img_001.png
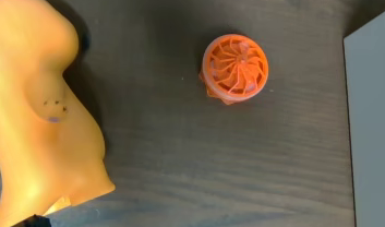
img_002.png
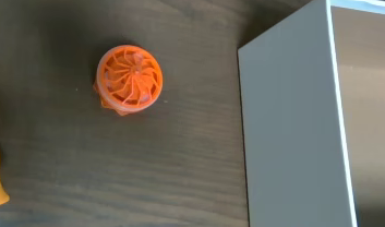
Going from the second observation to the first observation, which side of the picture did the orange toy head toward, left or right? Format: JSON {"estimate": "right"}
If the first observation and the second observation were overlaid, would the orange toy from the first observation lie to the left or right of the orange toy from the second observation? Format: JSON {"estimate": "right"}
